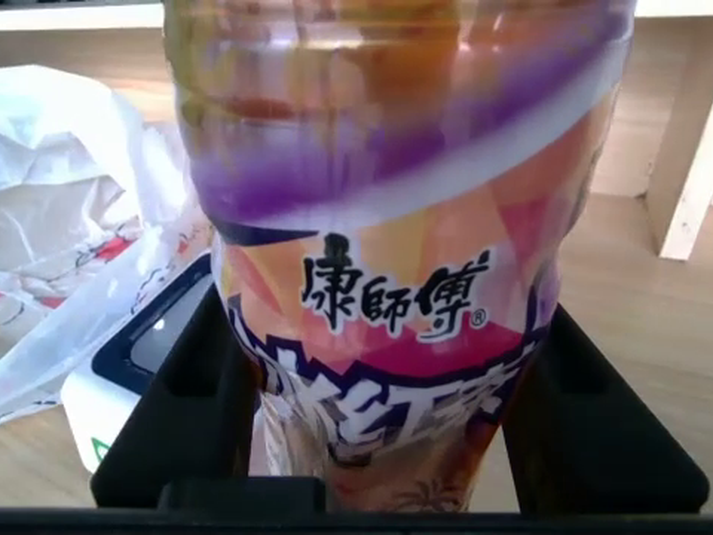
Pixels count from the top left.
Question: What's the range from the camera to the bag at pixel (3, 237)? A rough figure will do.
Answer: ~422 mm.

Question: The scanner at pixel (137, 370) from the bag at pixel (3, 237), distance? A rough figure will do.
Answer: ~320 mm.

Question: Would you say pixel (444, 266) or the scanner at pixel (137, 370) is farther from the camera?
Answer: The scanner at pixel (137, 370).

